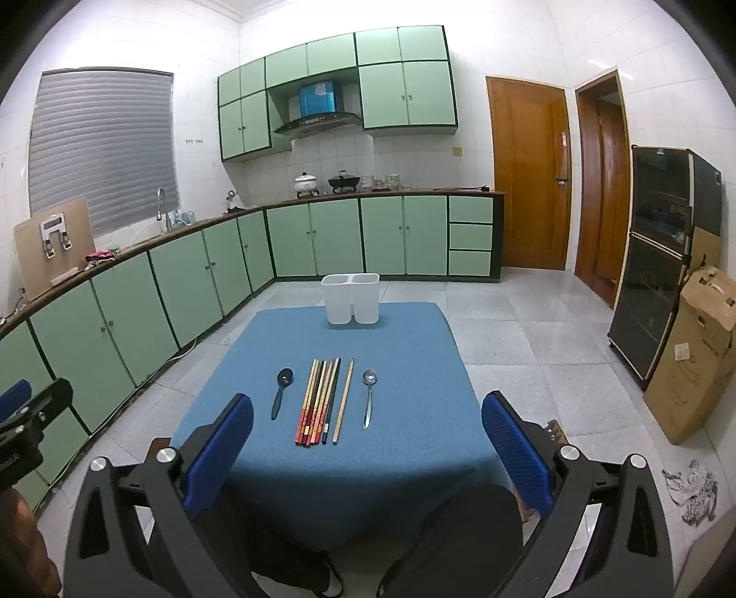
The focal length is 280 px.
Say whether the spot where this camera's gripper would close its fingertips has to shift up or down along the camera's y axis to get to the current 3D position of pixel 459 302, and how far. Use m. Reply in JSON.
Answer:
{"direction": "up", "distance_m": 0.118}

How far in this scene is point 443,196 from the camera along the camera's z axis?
206.8 centimetres

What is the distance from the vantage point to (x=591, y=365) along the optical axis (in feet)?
3.891

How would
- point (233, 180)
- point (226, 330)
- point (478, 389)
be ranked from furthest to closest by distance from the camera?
point (233, 180), point (226, 330), point (478, 389)

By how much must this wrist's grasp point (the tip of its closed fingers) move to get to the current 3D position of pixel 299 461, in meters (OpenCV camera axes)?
(-0.108, 0.195, 0.261)

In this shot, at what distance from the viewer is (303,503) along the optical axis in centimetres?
39.2

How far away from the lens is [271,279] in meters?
2.664

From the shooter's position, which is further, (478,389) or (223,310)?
(223,310)

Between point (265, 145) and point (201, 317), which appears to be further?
point (265, 145)

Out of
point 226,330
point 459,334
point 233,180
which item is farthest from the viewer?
point 233,180

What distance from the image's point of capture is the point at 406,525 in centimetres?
40.5

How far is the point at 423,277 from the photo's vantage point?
7.986 feet

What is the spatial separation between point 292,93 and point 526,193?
2.603 m

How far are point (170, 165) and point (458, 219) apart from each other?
8.328ft

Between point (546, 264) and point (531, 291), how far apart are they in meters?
0.824

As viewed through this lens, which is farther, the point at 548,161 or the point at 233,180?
the point at 233,180

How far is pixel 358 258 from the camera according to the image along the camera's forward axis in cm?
248.7

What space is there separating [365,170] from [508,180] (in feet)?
4.713

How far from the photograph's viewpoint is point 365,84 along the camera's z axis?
5.948 ft

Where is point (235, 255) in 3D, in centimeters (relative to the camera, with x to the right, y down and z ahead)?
(-108.5, -47.1, 210.7)

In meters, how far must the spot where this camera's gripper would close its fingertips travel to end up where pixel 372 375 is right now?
0.442

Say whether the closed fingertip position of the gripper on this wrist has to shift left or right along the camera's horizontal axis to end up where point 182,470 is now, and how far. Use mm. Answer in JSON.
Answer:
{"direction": "left", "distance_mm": 54}

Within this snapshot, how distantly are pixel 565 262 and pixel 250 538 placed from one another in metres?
3.368

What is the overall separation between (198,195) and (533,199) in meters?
3.302

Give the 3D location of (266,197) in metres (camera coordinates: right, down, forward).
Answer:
(-1.175, -1.341, 2.929)

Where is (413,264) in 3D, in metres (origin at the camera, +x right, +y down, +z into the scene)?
(0.389, -0.420, 2.396)

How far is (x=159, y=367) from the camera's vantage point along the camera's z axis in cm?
138.8
